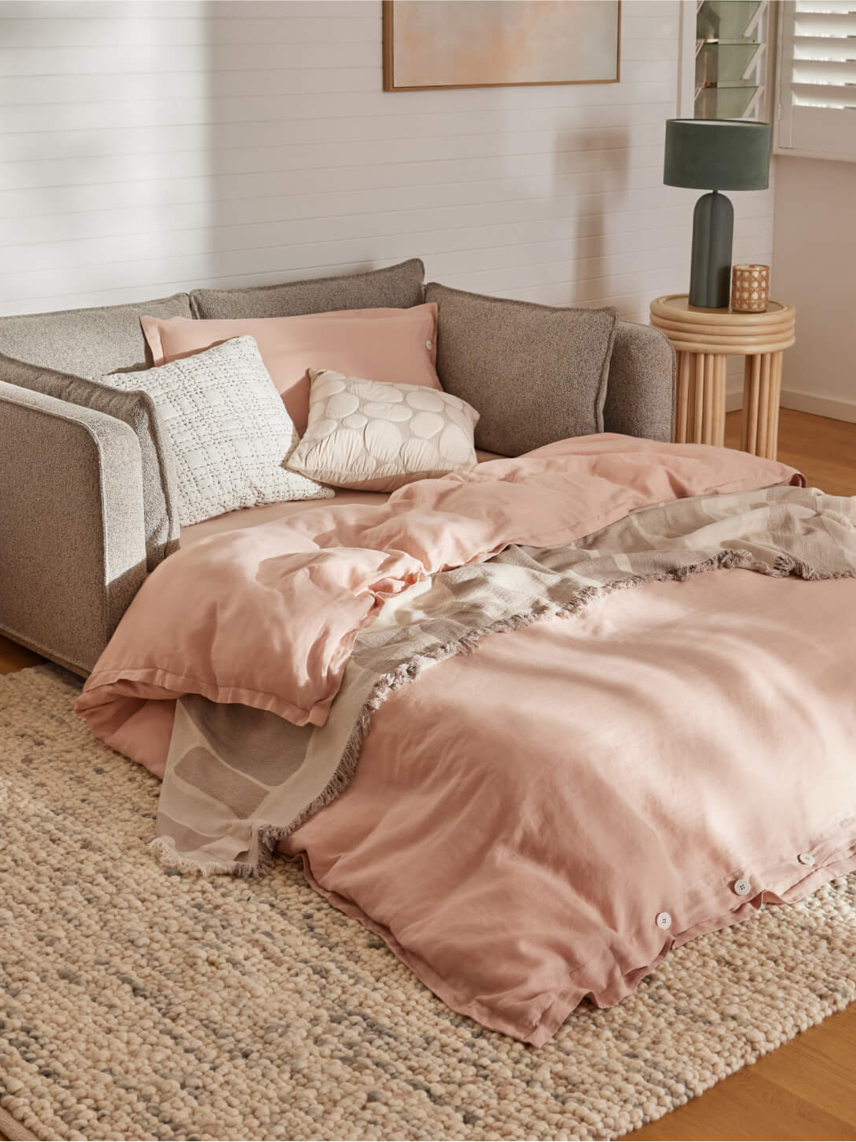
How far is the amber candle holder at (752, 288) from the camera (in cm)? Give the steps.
Edge pixels: (749, 263), (749, 312)
Real size ≈ 14.6 cm
Apparent size = 312 - 263 = 49 px
Focal length ≈ 1590 px
Distance = focal length · real size / apparent size = 1590 · 14.6 / 49 = 473.8 cm
